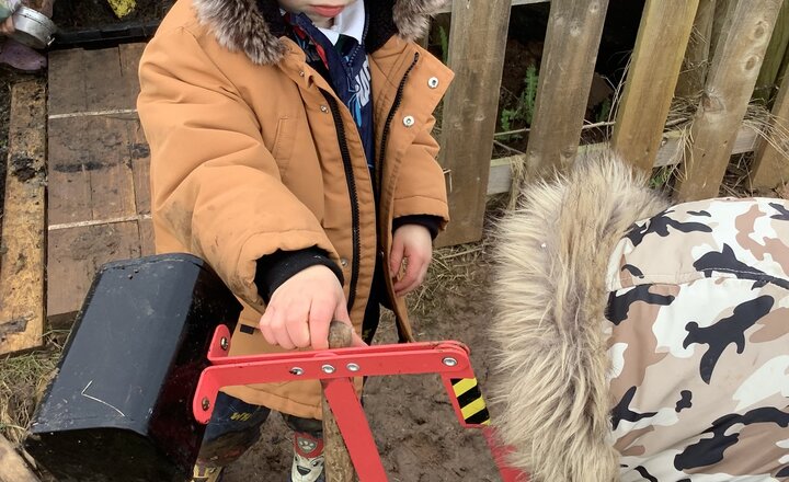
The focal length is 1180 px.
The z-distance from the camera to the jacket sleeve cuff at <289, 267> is 129 cm.
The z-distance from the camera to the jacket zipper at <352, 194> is 156 cm.
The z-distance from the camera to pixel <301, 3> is 143 cm.
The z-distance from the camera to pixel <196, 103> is 139 cm.
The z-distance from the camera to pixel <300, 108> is 148 cm.
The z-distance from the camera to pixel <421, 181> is 170 cm.
